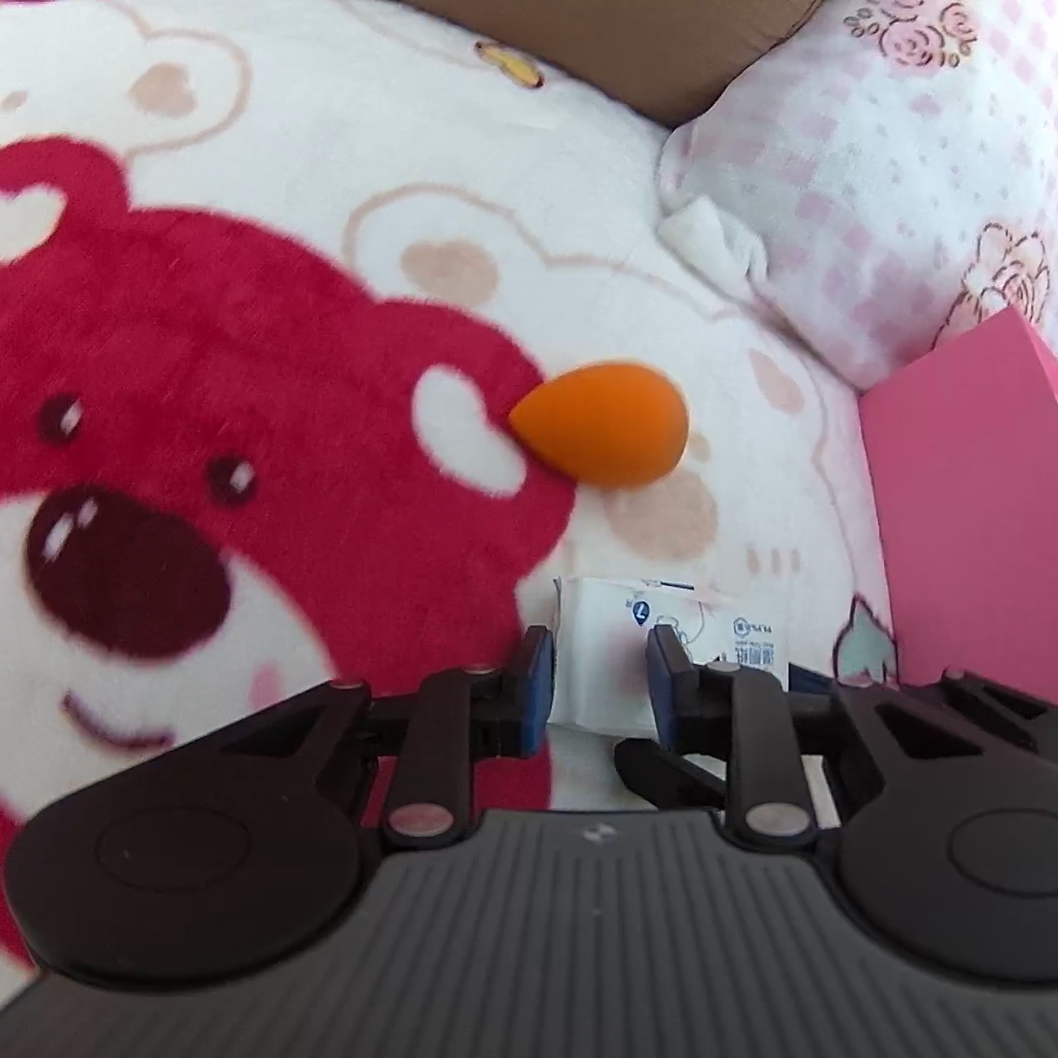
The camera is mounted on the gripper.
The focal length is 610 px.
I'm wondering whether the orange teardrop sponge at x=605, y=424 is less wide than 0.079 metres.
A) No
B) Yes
B

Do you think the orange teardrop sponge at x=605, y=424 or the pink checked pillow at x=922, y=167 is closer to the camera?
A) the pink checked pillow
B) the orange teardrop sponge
B

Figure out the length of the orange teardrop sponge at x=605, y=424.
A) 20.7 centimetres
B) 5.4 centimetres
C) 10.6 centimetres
B

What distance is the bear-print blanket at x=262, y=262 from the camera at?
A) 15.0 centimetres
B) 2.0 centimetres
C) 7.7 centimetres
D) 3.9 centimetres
A

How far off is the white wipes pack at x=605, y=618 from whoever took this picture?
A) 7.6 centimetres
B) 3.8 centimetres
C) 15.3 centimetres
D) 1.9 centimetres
C

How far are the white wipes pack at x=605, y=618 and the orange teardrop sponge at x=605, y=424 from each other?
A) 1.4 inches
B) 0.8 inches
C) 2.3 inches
C

